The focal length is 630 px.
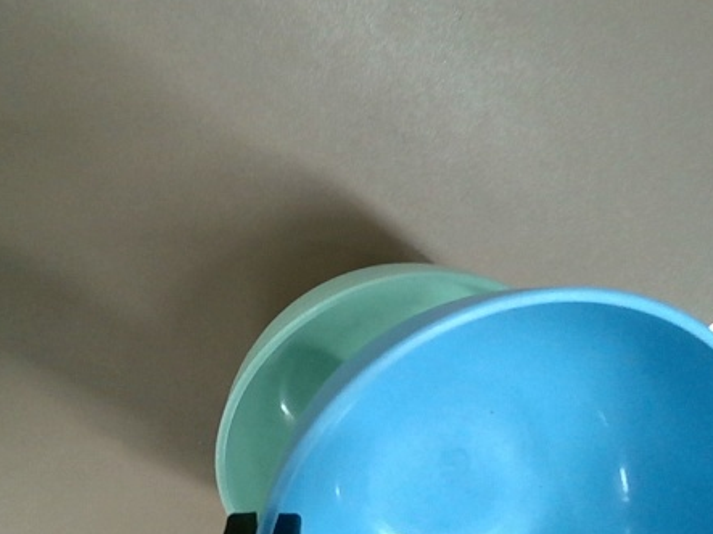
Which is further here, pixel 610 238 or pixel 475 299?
pixel 610 238

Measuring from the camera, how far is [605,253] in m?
0.27

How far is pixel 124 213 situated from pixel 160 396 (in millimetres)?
77

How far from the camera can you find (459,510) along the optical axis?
18.0 centimetres

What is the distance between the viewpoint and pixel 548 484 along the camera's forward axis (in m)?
0.18

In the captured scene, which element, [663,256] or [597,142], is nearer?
[597,142]

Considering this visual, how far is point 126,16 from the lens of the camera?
0.20 meters

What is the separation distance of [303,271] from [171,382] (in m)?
0.07

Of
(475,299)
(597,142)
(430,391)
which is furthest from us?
(597,142)

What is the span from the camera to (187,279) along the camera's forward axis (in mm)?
233

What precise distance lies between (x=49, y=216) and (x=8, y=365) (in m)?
0.06

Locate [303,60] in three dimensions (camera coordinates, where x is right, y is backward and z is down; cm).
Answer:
(-1.9, -21.9, -7.1)

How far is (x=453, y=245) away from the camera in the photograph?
0.26 meters

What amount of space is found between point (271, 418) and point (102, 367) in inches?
2.84

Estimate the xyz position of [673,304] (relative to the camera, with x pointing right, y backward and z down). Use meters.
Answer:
(0.141, -0.291, 0.018)

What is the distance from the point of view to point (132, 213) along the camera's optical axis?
0.22 metres

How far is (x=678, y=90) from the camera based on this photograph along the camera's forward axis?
0.26 metres

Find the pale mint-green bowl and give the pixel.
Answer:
(306,388)
